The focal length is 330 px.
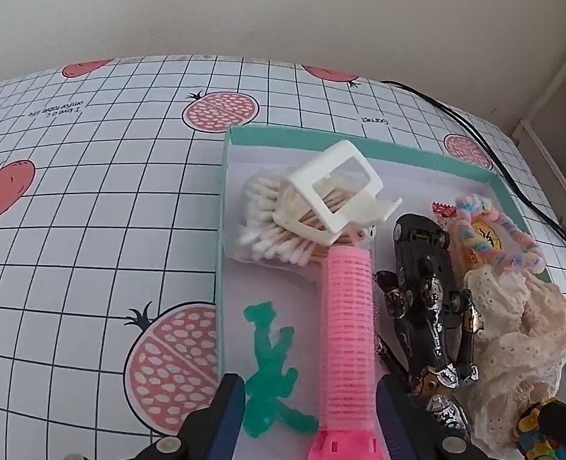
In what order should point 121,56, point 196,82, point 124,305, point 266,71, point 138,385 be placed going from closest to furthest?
point 138,385 < point 124,305 < point 196,82 < point 266,71 < point 121,56

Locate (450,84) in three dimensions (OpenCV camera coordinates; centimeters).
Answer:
(24.8, -24.1, 43.6)

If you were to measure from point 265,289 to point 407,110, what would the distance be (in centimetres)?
28.5

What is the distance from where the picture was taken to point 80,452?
0.109 meters

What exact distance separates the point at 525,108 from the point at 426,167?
1.274ft

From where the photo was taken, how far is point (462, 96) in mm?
449

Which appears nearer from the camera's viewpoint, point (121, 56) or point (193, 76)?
point (193, 76)

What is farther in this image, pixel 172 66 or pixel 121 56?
pixel 121 56

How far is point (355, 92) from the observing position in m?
0.343

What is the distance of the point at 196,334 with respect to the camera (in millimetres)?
157

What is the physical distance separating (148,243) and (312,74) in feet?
0.883

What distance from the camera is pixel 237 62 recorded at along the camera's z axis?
338 mm

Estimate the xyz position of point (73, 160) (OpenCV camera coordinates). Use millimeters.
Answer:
(-164, -63, 220)

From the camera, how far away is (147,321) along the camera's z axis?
6.18 inches

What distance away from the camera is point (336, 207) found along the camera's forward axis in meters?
0.156

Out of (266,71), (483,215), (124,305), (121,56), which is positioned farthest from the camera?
(121,56)

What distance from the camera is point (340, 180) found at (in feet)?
0.527

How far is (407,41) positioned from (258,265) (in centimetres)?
41.2

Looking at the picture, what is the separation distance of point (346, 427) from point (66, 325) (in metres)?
0.151

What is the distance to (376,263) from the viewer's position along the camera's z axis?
0.645 ft

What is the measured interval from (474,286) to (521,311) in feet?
0.104

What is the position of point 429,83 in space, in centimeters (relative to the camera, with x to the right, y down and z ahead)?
(21.3, -23.6, 44.0)

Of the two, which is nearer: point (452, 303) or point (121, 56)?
point (452, 303)
